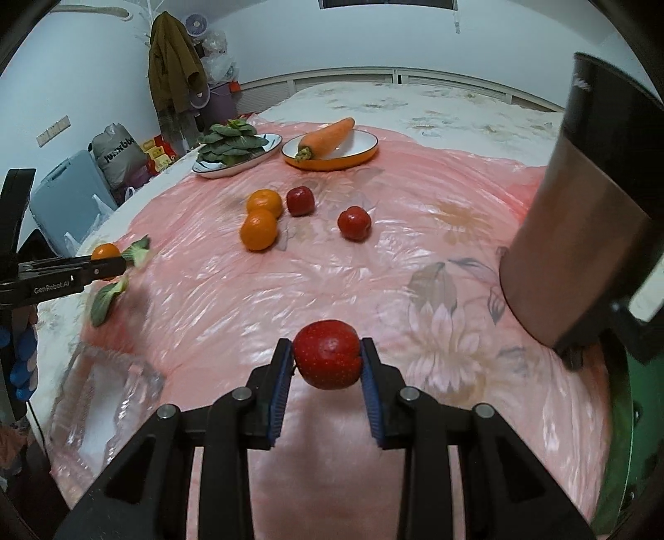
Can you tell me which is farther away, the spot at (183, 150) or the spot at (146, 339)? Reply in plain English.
It's the spot at (183, 150).
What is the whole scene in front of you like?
I'm looking over a table with a floral surface, partly covered by a thin pink plastic sheet, in a room with white walls. Produce is spread across it, with leafy greens and a carrot on plates towards the back. Another black gripper reaches in from the left, and bags and a hanging jacket fill the far corner.
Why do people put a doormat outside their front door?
It lets people wipe dirt and water off their shoes before they come inside.
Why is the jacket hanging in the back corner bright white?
It isn't white; the hanging jacket is a brownish olive colour.
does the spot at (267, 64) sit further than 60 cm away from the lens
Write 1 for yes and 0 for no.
1
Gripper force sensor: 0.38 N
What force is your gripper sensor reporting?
My gripper force sensor reports 0.38 N.
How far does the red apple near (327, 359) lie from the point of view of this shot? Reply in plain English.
Roughly 10.0 cm from the viewpoint.
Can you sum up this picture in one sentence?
A black gripper holds a round red fruit or vegetable above a table covered in pink plastic, with more produce and two plates farther back.
